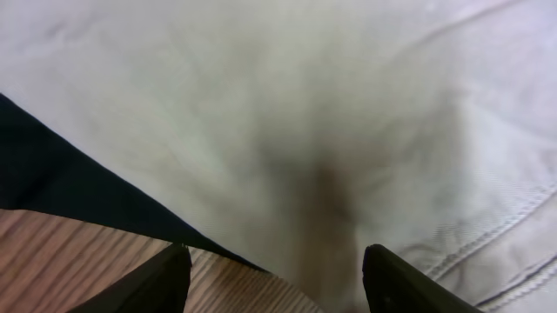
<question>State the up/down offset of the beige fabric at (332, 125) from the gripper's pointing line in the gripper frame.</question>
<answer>up 27 millimeters</answer>
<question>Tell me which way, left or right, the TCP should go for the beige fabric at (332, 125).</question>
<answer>right</answer>
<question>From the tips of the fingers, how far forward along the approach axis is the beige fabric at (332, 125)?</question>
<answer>about 61 millimeters</answer>
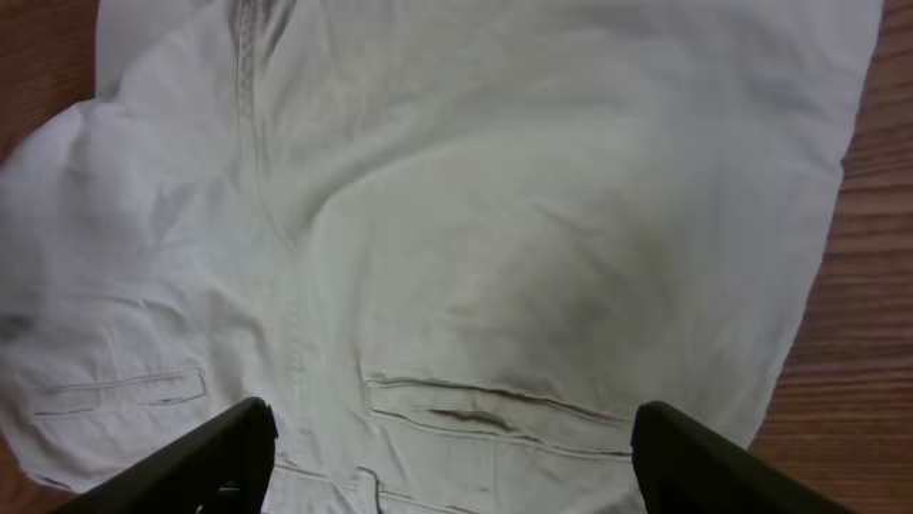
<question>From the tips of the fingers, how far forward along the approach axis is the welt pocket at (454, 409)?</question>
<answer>about 137 millimeters</answer>
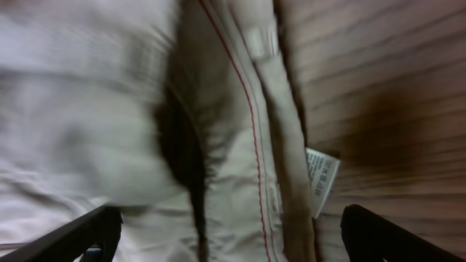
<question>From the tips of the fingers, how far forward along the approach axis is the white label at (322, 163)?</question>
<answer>about 32 millimeters</answer>
